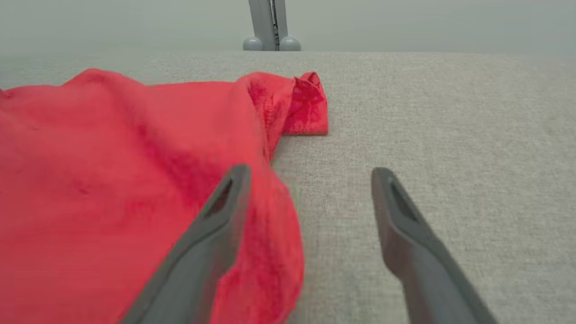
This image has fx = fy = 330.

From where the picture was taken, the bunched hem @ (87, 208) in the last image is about 18.3 centimeters away.
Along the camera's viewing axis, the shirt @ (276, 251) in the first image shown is 14.5 centimeters out.
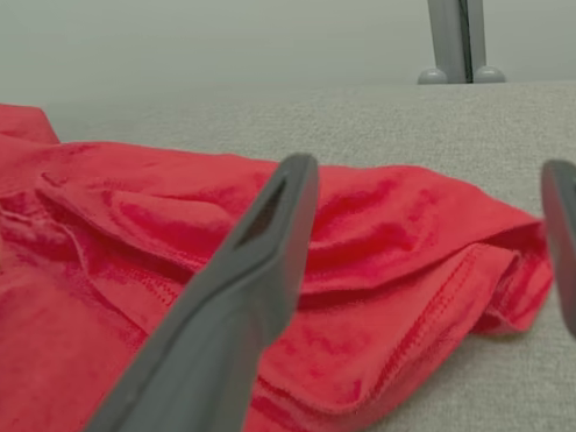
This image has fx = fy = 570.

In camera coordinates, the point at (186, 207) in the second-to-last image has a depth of 18.1 centimeters.
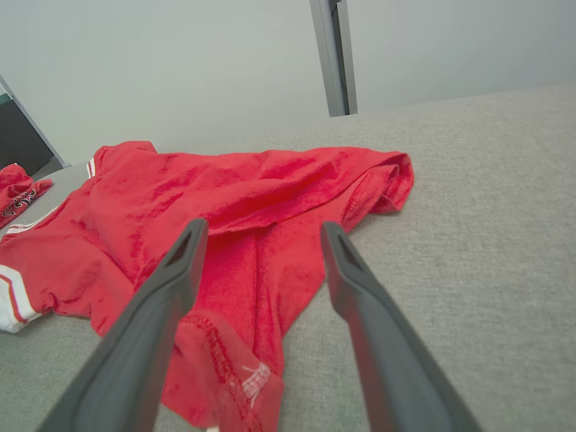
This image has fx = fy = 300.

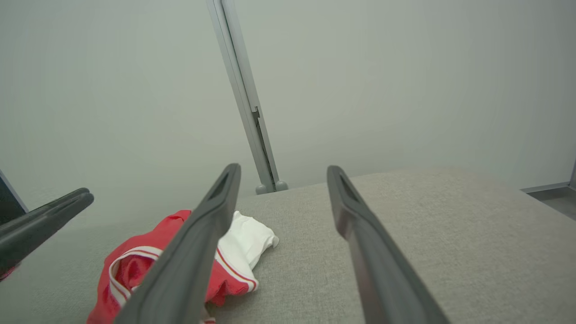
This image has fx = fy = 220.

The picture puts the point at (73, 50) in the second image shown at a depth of 86.9 centimeters.
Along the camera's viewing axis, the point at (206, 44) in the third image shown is 64.2 centimeters out.
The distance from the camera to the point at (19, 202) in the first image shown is 18.6 centimeters.
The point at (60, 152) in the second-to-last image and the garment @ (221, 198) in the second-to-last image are 110.9 centimeters apart.
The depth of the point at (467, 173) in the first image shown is 18.9 centimeters.
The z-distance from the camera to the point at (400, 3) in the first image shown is 52.1 centimeters.
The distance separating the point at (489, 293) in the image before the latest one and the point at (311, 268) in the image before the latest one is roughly 9.5 centimeters.
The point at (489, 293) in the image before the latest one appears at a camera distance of 15.9 centimeters.
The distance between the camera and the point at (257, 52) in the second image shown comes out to 75.3 centimeters.
